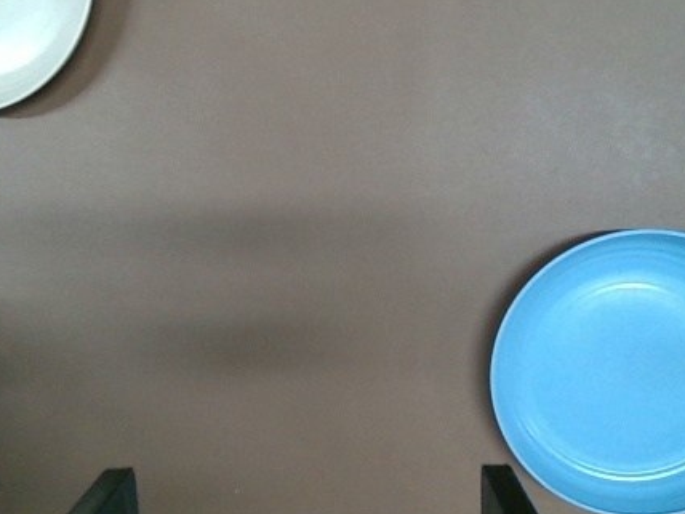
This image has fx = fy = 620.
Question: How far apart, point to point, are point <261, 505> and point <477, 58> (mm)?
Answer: 363 millimeters.

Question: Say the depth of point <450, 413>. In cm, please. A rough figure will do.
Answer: 45 centimeters.

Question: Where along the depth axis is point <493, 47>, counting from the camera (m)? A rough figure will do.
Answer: 0.42 meters.

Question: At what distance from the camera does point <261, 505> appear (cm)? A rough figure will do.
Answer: 47 centimeters.

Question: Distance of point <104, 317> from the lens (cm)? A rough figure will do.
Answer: 47 centimeters.

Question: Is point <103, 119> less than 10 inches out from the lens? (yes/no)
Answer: No.

